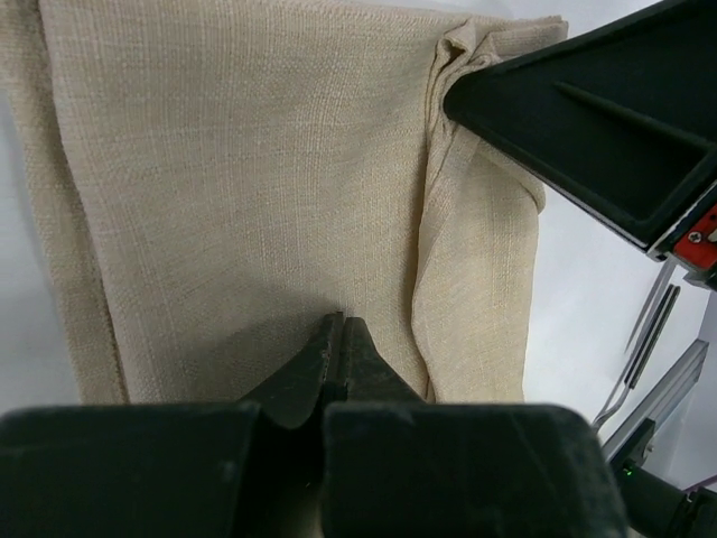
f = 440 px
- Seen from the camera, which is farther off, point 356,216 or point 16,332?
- Point 356,216
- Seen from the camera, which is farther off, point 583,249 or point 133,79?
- Point 583,249
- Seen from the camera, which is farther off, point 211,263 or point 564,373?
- Point 564,373
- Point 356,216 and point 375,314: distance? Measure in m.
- 0.038 m
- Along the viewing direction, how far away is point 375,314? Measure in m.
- 0.161 m
